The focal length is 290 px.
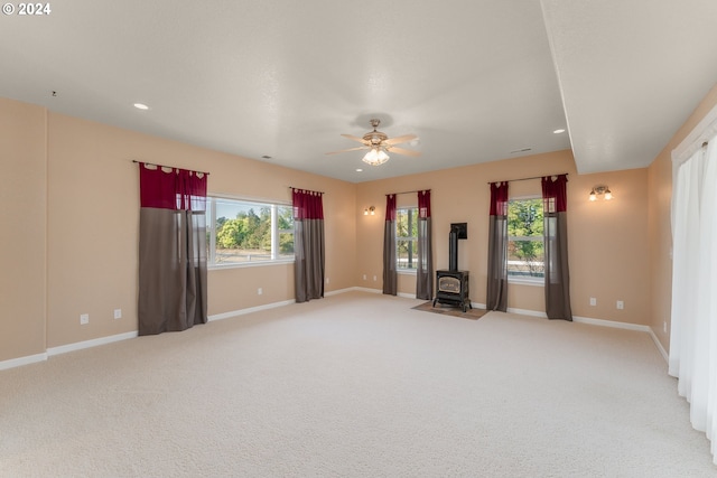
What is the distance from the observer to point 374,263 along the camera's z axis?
7.29 metres

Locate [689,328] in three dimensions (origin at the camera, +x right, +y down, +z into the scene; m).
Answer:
(2.75, 0.74, 2.42)

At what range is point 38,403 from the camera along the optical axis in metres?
2.39

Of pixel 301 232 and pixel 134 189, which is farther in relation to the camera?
pixel 301 232

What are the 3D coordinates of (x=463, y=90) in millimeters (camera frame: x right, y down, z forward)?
(1015, -1443, 2818)

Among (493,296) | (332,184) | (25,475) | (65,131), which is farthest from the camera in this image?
(332,184)

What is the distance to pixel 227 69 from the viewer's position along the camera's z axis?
251cm

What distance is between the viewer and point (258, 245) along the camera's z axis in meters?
5.66

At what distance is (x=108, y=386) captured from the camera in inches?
105

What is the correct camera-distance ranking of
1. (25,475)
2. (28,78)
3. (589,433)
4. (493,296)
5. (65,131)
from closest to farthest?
(25,475) < (589,433) < (28,78) < (65,131) < (493,296)

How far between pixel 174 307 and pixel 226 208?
5.90 ft

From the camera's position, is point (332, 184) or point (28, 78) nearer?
point (28, 78)

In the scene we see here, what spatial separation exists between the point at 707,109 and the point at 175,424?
461cm

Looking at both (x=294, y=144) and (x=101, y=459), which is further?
(x=294, y=144)

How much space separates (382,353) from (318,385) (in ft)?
3.33

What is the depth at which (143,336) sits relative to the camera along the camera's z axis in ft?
13.2

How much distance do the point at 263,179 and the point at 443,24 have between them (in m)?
4.33

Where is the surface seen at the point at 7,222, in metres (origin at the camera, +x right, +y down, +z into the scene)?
(-3.71, -0.18, 3.07)

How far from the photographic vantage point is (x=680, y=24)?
1.44 m

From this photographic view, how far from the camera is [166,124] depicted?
12.3 ft

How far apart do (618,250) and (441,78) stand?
13.3 ft

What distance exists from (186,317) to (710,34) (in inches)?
224

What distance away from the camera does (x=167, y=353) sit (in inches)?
136
